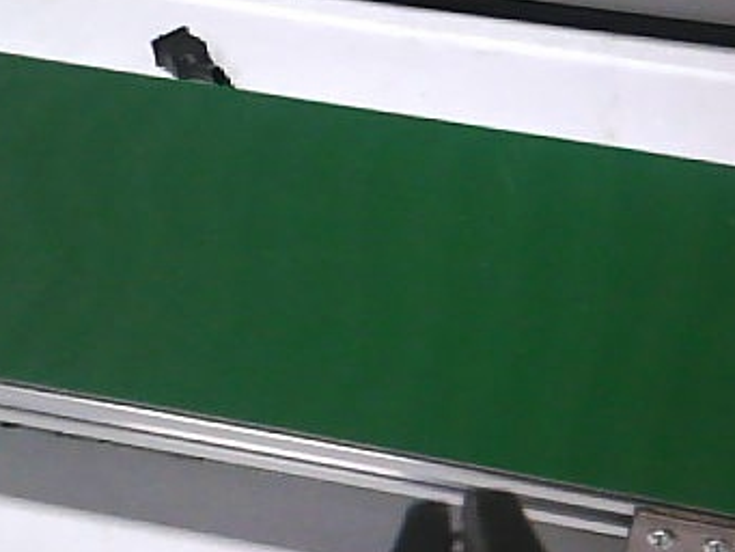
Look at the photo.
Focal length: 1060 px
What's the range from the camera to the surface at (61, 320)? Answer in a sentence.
I'd estimate 13.4 inches.

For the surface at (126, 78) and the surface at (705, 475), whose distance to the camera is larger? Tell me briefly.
Looks like the surface at (126, 78).

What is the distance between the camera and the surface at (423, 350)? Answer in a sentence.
It's roughly 13.0 inches from the lens.

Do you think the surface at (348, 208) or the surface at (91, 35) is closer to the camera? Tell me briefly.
the surface at (348, 208)

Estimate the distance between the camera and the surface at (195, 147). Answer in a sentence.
It's roughly 15.6 inches from the lens.

